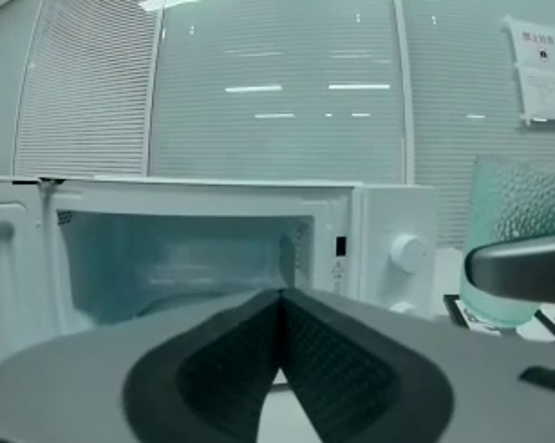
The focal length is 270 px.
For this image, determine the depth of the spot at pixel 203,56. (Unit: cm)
The depth at the spot at pixel 203,56 is 100.8 centimeters.
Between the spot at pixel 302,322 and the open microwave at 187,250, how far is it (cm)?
A string stretched from the open microwave at 187,250 to the spot at pixel 302,322 would measure 46.8 centimeters.
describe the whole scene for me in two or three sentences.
a white microwave with its door open sits in front of glass panels with closed blinds behind them. a textured, greenish see-through cup stands to the right, and a sign hangs on the glass above it. the dark jaws of a gripper fill the bottom of the view.
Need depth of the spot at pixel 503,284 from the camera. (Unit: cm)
The spot at pixel 503,284 is at a depth of 11.3 centimeters.
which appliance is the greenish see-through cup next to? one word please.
microwave
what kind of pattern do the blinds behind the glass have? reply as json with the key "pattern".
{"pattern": "horizontal stripes"}
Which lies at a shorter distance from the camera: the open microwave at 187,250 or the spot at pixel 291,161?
Of the two, the open microwave at 187,250 and the spot at pixel 291,161, the one nearest the camera is the open microwave at 187,250.
